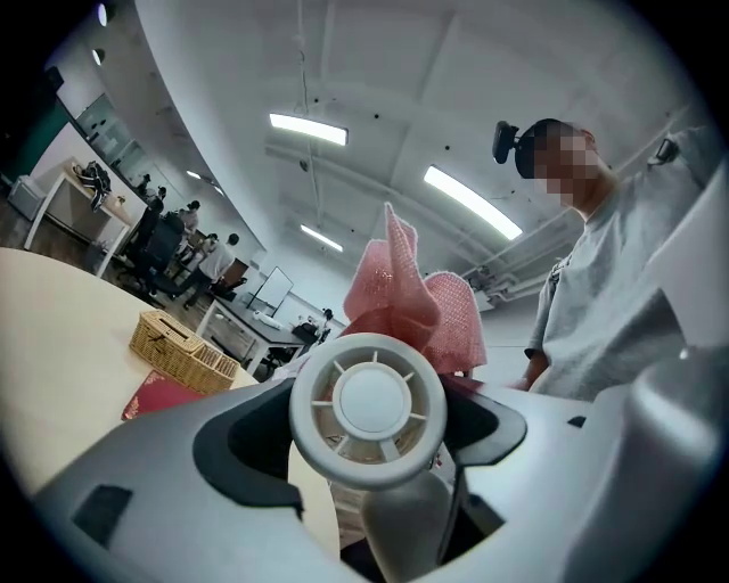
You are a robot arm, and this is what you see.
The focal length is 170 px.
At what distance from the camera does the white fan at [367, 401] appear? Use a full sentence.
The white fan at [367, 401] sits 0.09 m from the camera.
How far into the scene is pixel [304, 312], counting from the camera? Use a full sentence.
Pixel [304, 312] sits 4.76 m from the camera.
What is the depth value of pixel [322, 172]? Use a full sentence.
Seen from the camera, pixel [322, 172] lies at a depth of 2.79 m.
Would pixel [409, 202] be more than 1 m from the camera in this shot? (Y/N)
Y
